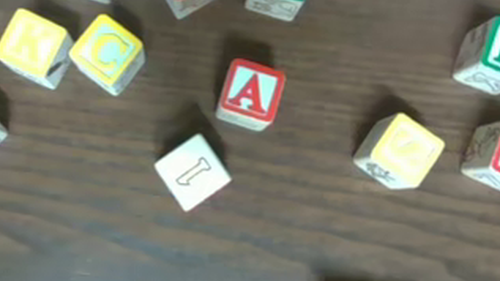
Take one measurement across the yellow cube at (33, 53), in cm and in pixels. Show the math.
Real size ~ 3.1 cm
Opposite edges: (23, 74), (49, 22)
Size in the image = sqrt((49 - 23)**2 + (74 - 22)**2) = 58 px
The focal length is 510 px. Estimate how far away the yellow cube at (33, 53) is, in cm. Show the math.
Depth = focal length * real size / size in the image = 510 * 3.1 / 58 = 27.3 cm
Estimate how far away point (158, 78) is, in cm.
30.3
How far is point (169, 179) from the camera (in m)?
0.27
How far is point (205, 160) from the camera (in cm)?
26.8
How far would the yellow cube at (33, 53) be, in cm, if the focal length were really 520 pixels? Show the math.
Depth = focal length * real size / size in the image = 520 * 3.1 / 58 = 27.8 cm
